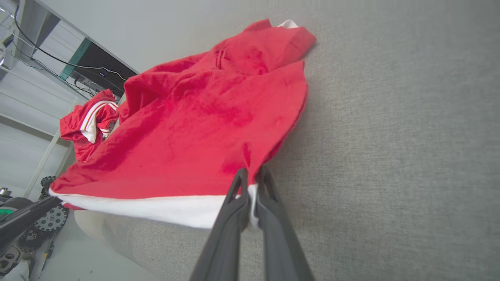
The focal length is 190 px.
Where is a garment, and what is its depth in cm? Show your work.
Pixel: (86, 125)
Edge pixels: (72, 141), (115, 103)
Size in pixels = √((115 − 72)² + (141 − 103)²) = 57 px
Actual size ≈ 14.5 cm
Distance = focal length × actual size / size in pixels = 190 × 14.5 / 57 = 48.3 cm
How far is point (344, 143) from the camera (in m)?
0.141
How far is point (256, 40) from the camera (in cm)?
20.2
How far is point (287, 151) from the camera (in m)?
0.165
